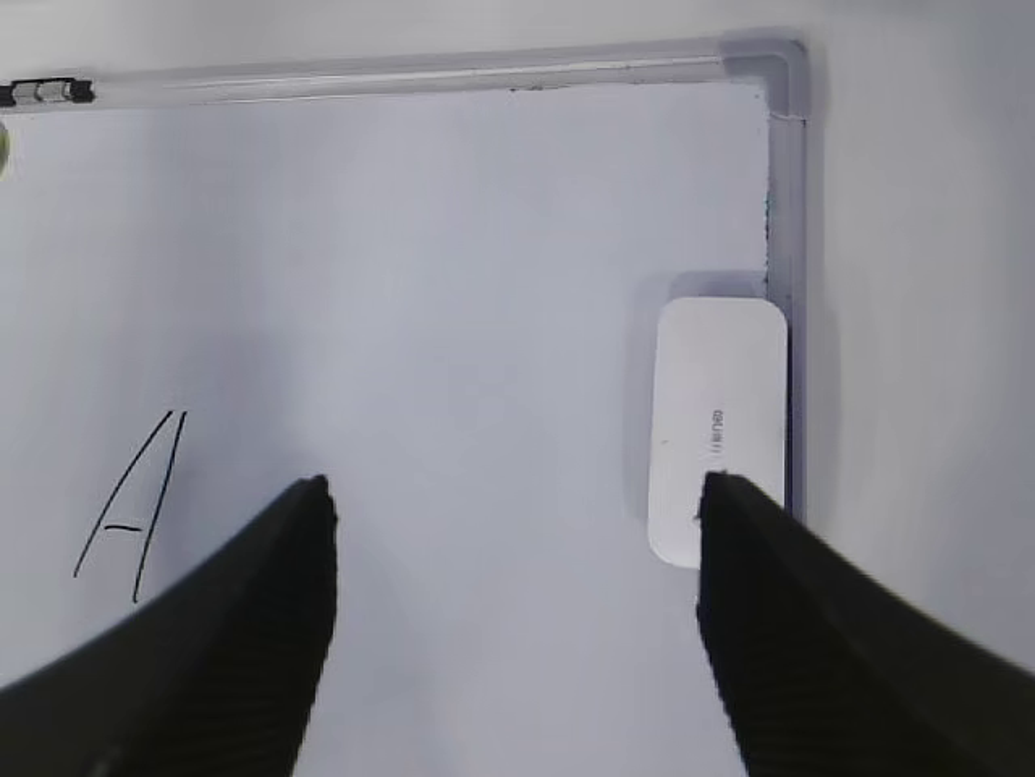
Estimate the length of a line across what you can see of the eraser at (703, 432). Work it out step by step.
Actual size ≈ 6.4 cm
Edge pixels: (650, 431), (786, 434)
Size in pixels = √((786 - 650)² + (434 - 431)²) = 136 px
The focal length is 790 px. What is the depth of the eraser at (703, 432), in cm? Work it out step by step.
Distance from the camera = focal length × actual size / size in pixels = 790 × 6.4 / 136 = 37.2 cm
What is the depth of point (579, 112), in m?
0.47
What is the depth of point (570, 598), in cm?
41.1
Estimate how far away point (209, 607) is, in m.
0.08
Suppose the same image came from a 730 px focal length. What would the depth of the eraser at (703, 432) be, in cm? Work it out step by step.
Distance from the camera = focal length × actual size / size in pixels = 730 × 6.4 / 136 = 34.4 cm
